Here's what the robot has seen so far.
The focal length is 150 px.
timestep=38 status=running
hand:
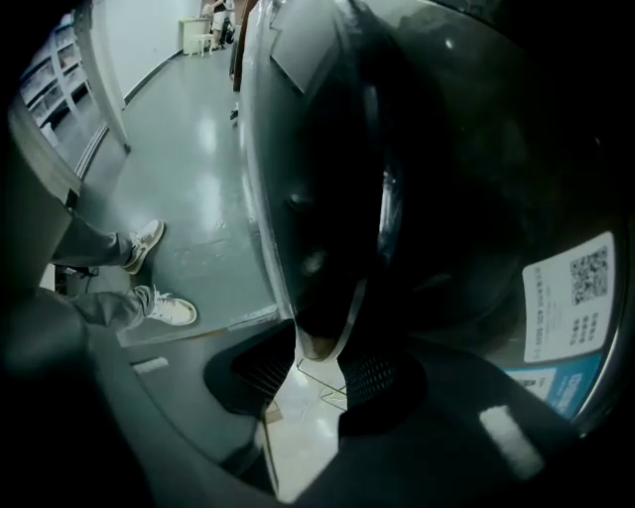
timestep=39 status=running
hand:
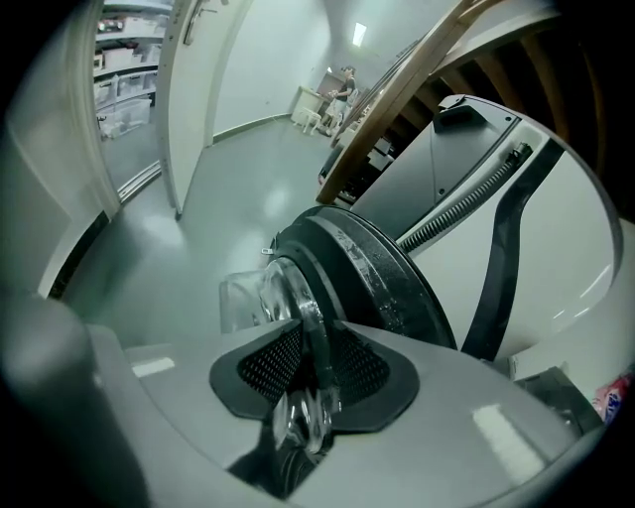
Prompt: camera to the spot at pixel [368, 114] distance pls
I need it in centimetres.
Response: 76.8 centimeters

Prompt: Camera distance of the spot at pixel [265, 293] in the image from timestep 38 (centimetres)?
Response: 61.0 centimeters

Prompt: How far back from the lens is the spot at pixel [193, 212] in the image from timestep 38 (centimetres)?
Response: 58.0 centimeters

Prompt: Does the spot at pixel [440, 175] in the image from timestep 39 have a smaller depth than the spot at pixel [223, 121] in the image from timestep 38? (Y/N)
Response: Y

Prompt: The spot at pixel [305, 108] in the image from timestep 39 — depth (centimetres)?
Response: 228.8 centimeters

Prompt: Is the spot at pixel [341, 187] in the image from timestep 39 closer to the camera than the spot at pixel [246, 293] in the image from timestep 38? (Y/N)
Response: N

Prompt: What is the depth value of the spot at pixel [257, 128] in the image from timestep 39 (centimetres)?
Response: 167.9 centimeters

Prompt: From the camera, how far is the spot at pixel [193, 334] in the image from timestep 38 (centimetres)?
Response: 47.3 centimeters

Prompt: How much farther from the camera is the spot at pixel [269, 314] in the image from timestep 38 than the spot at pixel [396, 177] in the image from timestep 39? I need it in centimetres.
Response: 17.8 centimeters

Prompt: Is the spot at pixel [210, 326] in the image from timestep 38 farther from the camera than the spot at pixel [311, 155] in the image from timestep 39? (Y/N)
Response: N

